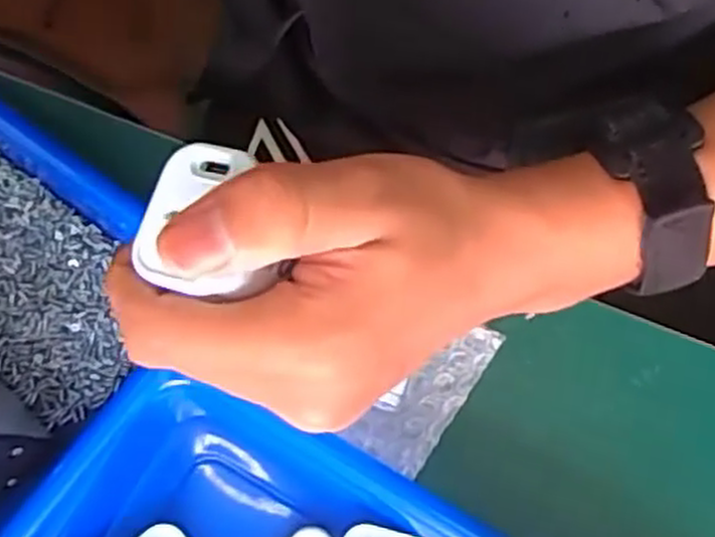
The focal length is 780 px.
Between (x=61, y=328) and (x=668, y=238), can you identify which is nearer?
(x=668, y=238)

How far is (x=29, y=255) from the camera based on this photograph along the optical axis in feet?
1.164

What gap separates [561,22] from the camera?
0.941 feet

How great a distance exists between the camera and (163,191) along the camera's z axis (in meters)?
0.214

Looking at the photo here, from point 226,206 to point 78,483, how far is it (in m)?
0.175

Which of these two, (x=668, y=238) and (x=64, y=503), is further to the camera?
(x=64, y=503)

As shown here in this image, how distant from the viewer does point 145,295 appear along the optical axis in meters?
0.210

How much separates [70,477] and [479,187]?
0.196 m

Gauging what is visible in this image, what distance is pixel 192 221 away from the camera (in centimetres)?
18.9

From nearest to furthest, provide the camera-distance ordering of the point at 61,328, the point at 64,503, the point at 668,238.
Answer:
the point at 668,238 → the point at 64,503 → the point at 61,328

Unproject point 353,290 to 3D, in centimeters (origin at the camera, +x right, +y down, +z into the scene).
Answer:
(0.0, 0.6, 20.9)

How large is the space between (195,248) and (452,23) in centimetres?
17.2

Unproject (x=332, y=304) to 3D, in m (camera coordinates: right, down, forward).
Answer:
(-0.006, 0.010, 0.207)

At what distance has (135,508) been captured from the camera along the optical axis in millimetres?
328

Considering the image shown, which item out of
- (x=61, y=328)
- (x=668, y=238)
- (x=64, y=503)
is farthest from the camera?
(x=61, y=328)

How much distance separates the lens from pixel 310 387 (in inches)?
8.41

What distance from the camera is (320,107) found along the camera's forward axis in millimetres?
406

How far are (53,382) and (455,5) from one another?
0.751 ft

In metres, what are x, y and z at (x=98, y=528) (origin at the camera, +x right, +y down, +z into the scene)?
(-0.103, 0.105, 0.323)

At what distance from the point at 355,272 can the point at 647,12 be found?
149mm

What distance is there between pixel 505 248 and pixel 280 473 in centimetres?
15.0

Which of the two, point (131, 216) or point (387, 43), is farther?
point (131, 216)

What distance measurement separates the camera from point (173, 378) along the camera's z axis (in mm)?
317
